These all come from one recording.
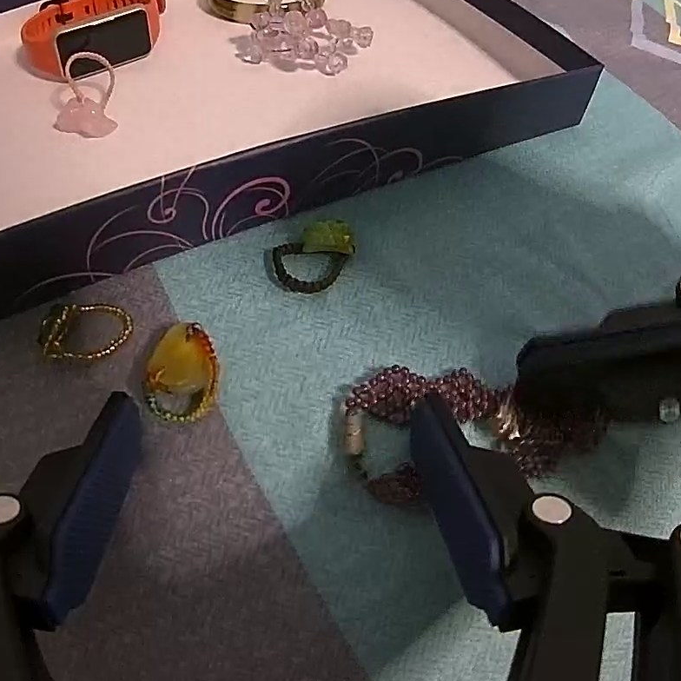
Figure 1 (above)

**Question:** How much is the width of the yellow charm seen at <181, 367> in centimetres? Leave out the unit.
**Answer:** 1.8

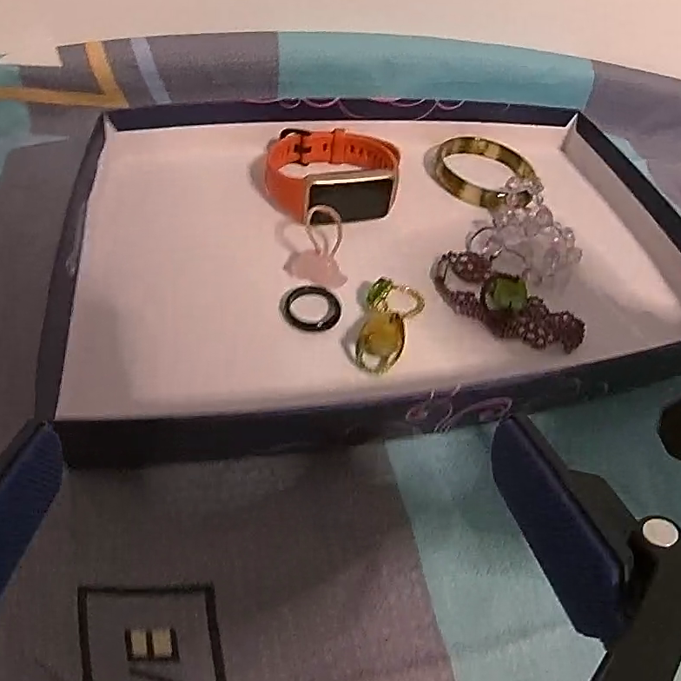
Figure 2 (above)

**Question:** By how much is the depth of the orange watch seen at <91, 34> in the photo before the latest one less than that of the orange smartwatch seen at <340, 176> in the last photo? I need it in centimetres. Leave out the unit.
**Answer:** 3.5

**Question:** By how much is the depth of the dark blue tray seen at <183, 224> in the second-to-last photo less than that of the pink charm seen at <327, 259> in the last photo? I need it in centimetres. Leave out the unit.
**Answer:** 7.3

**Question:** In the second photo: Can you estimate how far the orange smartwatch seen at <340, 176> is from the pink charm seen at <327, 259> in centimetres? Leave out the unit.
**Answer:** 4.0

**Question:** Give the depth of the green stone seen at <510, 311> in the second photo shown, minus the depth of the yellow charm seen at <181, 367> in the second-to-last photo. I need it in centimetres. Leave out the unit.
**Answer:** 8.4

